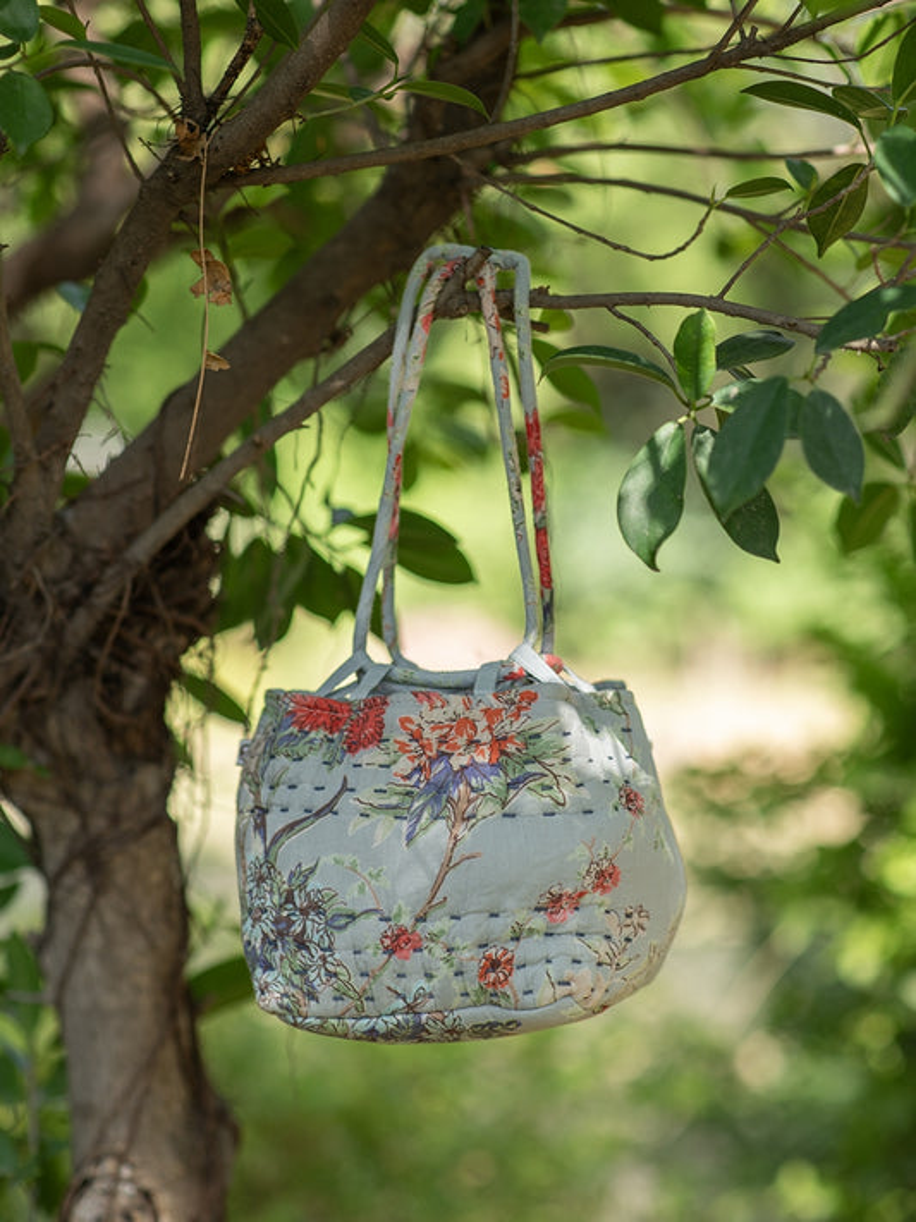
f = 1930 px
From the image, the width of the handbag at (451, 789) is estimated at 0.3 metres.
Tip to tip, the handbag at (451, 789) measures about 0.5 metres.
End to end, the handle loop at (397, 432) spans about 0.3 metres.
